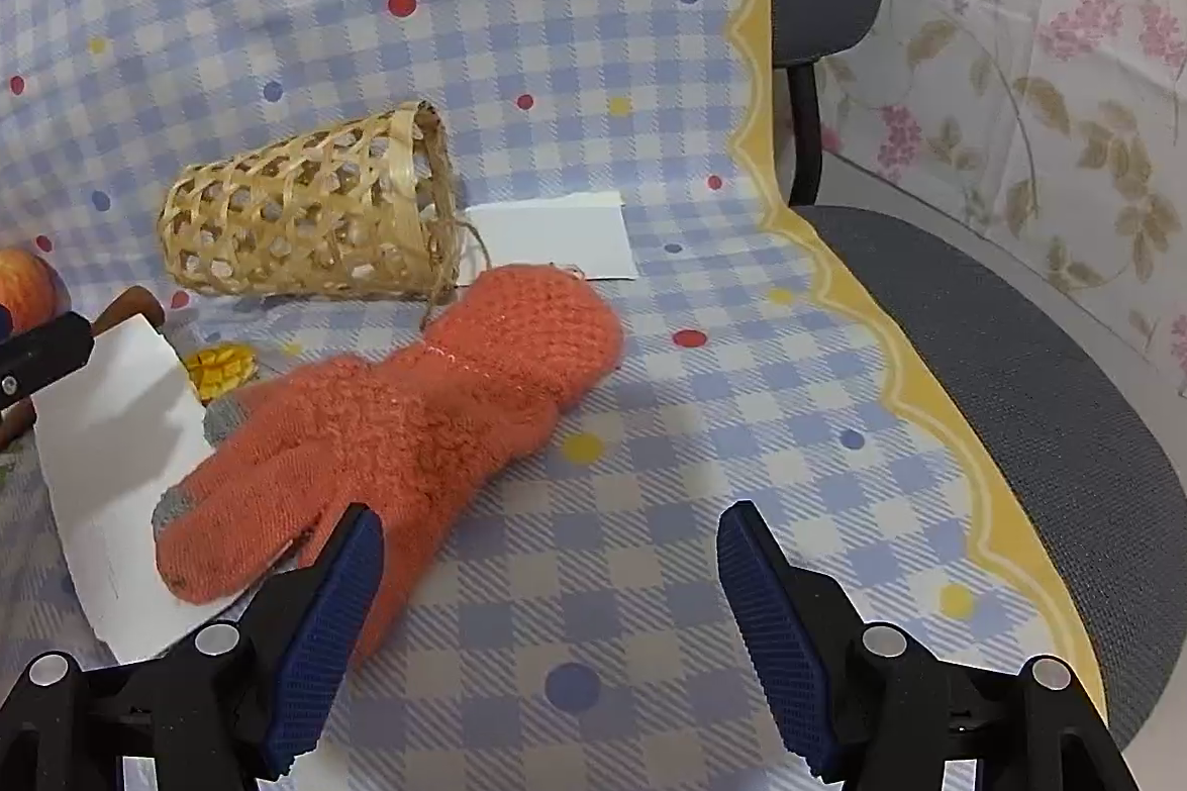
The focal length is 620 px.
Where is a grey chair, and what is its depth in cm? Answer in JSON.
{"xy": [1047, 378], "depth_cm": 21.5}
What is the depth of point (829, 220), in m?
0.34
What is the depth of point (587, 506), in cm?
19.9
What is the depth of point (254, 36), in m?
0.28
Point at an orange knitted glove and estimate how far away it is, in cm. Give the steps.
Position in the image: (400, 428)
Endpoints: (298, 368), (465, 509)
Size in pixels = sqrt((465 - 298)^2 + (509 - 368)^2) = 219 px
Physical size ≈ 6.9 cm
Distance = focal length * physical size / size in pixels = 620 * 6.9 / 219 = 19.5 cm
